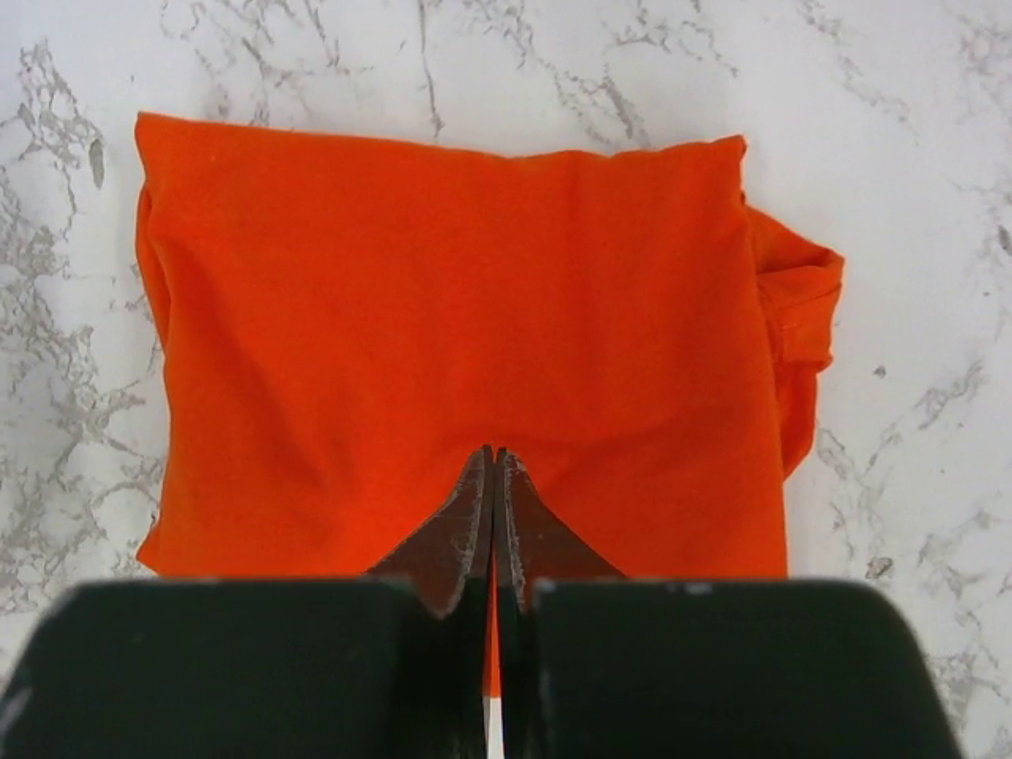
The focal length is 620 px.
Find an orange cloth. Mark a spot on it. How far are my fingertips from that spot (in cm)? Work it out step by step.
Where the fingertips would meet: pixel (495, 467), depth ≈ 14.9 cm
Orange cloth: pixel (377, 307), depth ≈ 21.0 cm
Ahead = object depth - fingertip depth = 21.0 - 14.9 = 6.1 cm
Right of the fingertips ≈ -4.1 cm
Down from the fingertips ≈ -4.6 cm
Straight-line distance = √(ahead² + right² + down²) = √(6.1² + (-4.1)² + (-4.6)²) = 8.7 cm
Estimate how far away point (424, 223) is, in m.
0.213
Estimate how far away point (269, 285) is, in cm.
20.6
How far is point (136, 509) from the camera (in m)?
0.239
